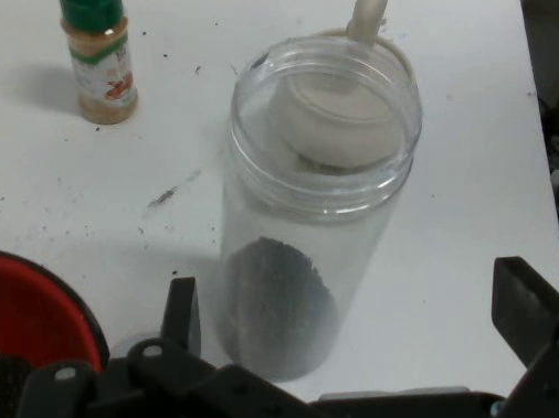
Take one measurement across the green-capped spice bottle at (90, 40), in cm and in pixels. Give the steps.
True span ≈ 3.3 cm
Endpoints: (68, 45), (126, 33)
Span in pixels = √((126 - 68)² + (45 - 33)²) = 59 px
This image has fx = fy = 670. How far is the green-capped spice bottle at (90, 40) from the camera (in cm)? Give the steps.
Distance = focal length × true span / span in pixels = 670 × 3.3 / 59 = 37.5 cm
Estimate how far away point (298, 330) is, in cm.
30.4
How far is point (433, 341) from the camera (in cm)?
36.1
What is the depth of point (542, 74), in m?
1.23
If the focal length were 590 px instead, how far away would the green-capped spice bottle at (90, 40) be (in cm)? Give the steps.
Distance = focal length × true span / span in pixels = 590 × 3.3 / 59 = 33.0 cm
